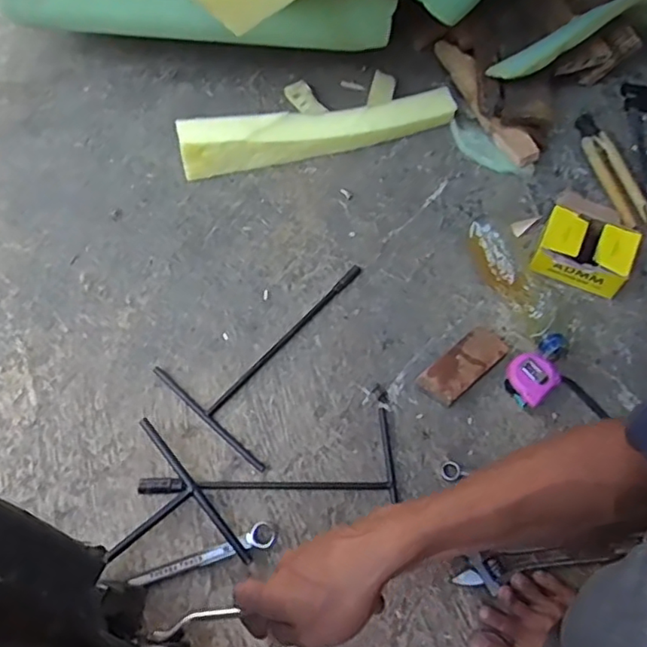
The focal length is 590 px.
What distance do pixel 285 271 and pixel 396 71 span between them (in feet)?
1.358

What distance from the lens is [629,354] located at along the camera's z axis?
763 mm

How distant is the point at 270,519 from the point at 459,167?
1.907 feet

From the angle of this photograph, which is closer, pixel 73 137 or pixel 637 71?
pixel 73 137

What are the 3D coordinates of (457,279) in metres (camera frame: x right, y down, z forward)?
(0.182, -0.059, 0.801)

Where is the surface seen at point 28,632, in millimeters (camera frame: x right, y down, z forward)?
(-168, 176, 344)

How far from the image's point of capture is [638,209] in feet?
2.881

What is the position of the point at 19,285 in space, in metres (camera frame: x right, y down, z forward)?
(-0.393, -0.049, 0.770)

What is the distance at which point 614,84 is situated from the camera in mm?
1009

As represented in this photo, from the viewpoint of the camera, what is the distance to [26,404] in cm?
69.9

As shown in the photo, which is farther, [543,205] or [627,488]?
[543,205]

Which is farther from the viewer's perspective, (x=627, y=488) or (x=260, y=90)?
(x=260, y=90)

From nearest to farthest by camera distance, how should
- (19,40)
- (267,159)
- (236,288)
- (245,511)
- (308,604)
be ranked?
1. (308,604)
2. (245,511)
3. (236,288)
4. (267,159)
5. (19,40)

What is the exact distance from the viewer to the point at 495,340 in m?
0.739

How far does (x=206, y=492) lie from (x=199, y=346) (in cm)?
18.0

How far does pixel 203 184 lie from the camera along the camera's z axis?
0.856 m

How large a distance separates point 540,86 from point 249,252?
0.512 meters

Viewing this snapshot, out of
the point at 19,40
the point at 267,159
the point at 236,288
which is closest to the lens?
the point at 236,288

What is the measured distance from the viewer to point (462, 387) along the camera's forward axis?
2.318 ft

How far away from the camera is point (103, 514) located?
64.9cm

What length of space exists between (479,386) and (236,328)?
1.023 ft

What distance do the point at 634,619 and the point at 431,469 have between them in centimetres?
42.4

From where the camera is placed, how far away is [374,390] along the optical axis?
72.3cm
